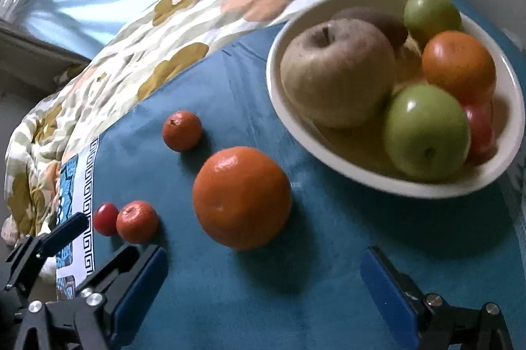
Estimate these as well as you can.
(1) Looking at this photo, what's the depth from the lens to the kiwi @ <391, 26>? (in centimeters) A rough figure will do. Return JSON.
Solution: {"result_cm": 14}
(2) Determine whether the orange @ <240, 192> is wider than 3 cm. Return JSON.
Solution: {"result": true}
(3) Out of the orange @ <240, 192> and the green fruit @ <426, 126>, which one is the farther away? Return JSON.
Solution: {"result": "orange"}
